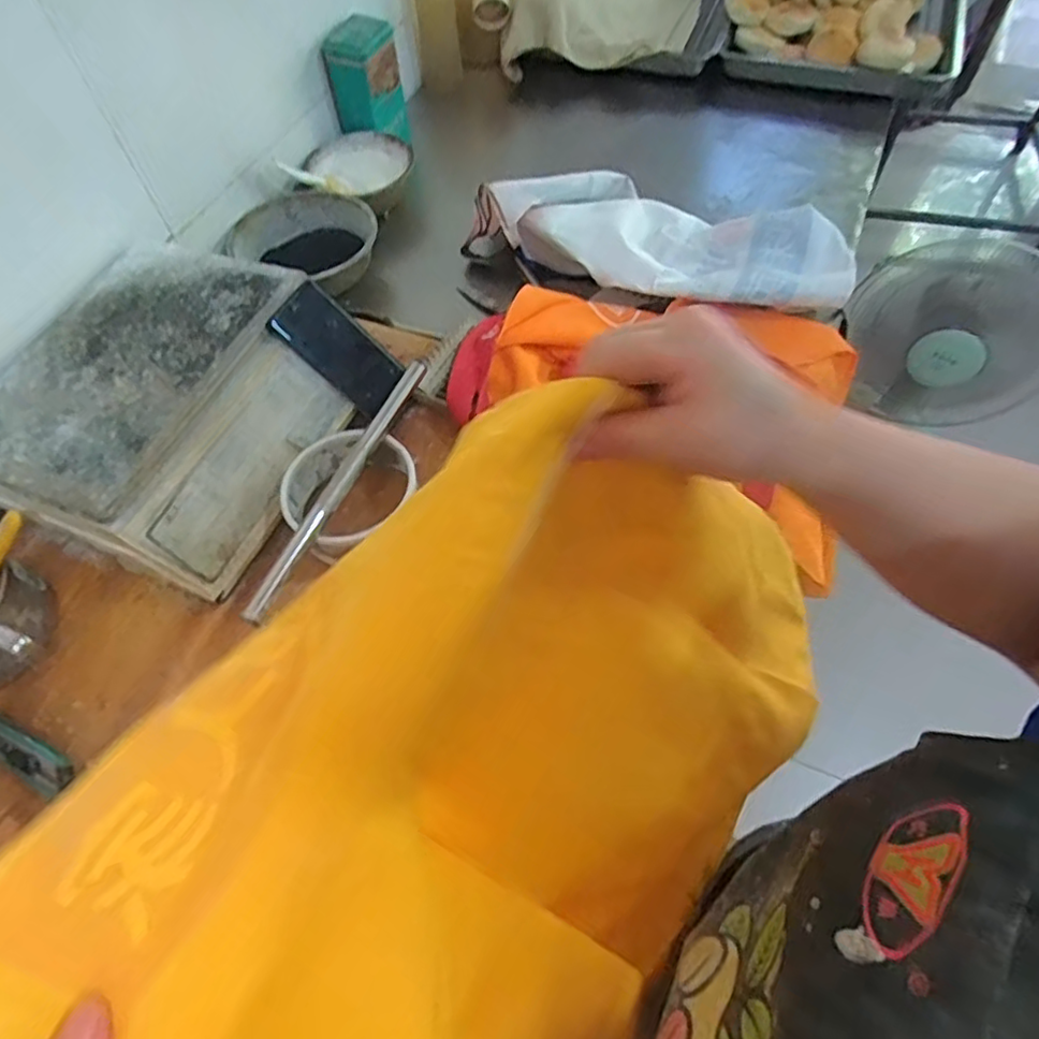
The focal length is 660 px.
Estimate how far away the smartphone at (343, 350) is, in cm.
69.7
